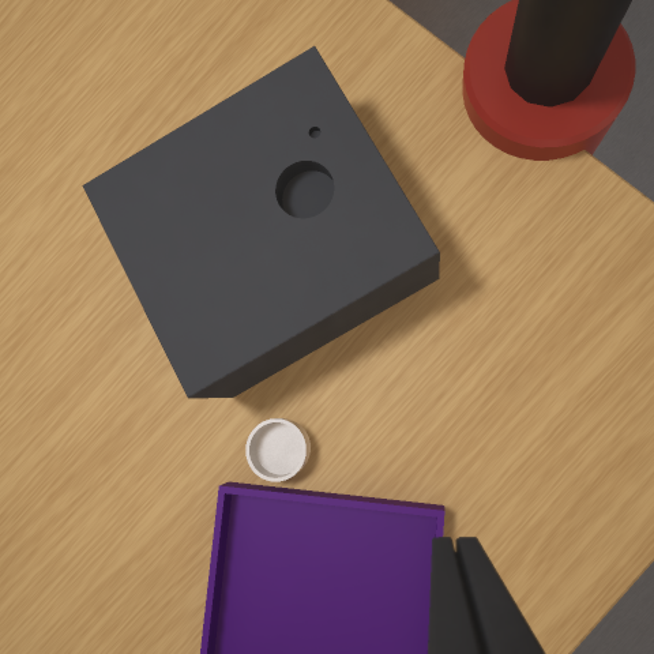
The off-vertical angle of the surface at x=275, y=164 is 89 degrees.
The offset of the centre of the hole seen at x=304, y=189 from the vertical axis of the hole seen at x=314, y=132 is 3 cm.
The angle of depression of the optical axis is 77 degrees.
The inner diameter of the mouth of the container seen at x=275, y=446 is 3 cm.
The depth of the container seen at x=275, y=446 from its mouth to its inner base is 1 cm.
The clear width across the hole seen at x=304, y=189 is 3 cm.
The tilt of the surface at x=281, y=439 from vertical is 90 degrees.
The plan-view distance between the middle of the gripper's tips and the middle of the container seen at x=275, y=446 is 9 cm.
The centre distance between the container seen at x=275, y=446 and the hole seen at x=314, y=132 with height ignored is 16 cm.
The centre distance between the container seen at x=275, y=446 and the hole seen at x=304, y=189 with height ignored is 13 cm.
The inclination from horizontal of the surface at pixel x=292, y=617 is 0 degrees.
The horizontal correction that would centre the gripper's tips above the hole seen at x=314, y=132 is 16 cm.
